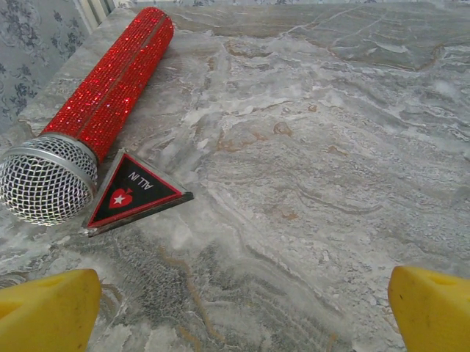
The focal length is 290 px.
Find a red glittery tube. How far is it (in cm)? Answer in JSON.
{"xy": [92, 117], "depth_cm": 18.9}
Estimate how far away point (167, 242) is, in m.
0.169
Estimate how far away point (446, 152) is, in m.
0.194
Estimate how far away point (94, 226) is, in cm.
17.1
